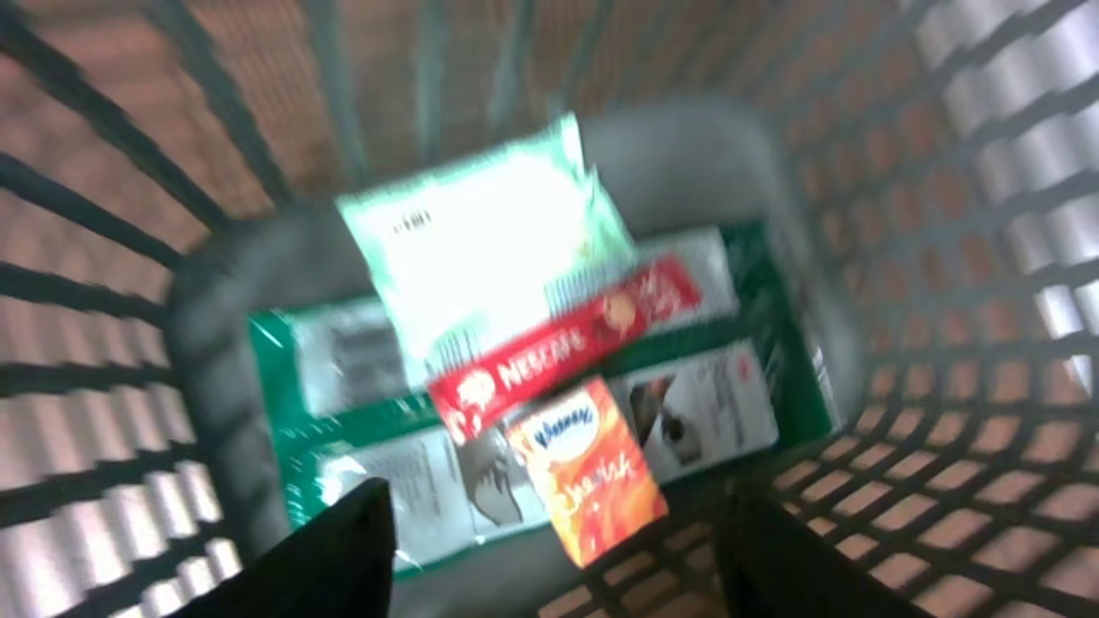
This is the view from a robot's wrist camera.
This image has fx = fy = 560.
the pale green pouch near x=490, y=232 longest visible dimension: 13.3 cm.
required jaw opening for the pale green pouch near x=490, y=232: 9.3 cm.
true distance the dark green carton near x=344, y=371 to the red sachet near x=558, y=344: 10.7 cm.
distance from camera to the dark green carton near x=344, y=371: 27.0 cm.
